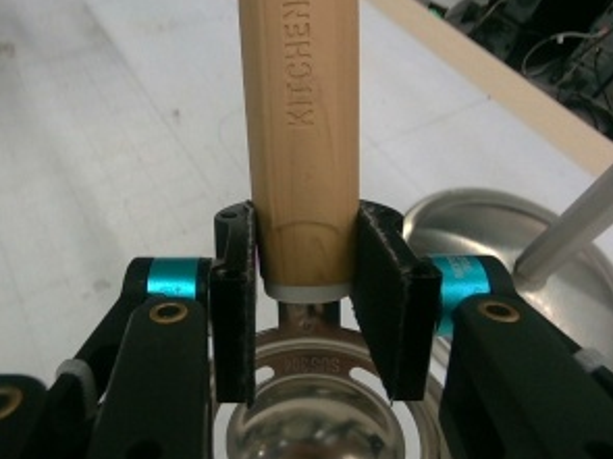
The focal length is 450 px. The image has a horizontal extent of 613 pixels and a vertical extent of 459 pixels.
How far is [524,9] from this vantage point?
4.644 feet

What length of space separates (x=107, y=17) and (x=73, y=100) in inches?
4.51

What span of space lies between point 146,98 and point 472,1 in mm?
1687

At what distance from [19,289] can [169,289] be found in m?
0.20

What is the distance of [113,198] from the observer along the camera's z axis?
0.27 m

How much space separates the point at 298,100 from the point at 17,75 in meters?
0.33

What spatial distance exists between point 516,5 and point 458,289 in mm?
1644

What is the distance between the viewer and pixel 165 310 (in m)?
0.06

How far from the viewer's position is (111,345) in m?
0.06

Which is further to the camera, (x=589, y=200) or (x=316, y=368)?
(x=589, y=200)

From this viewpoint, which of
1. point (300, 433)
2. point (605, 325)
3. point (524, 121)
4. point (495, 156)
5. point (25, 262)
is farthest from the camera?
point (524, 121)

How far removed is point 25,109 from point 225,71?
15.3 cm

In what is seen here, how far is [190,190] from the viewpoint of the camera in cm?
28.4

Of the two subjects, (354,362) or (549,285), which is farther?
(549,285)

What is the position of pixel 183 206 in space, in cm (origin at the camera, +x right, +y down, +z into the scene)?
(-7.7, -1.4, 27.5)

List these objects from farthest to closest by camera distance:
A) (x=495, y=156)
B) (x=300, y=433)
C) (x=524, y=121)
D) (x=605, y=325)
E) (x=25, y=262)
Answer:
(x=524, y=121), (x=495, y=156), (x=605, y=325), (x=25, y=262), (x=300, y=433)

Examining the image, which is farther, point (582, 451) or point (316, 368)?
point (316, 368)

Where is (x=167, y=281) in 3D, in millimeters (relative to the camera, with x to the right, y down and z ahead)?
(-22, 8, 70)

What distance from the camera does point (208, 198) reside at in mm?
283

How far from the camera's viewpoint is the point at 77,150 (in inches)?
11.30

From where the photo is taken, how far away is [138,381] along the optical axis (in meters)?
0.05

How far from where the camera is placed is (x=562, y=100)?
1.52 metres

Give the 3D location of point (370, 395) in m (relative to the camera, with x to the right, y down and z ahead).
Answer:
(0.012, 0.031, 0.087)
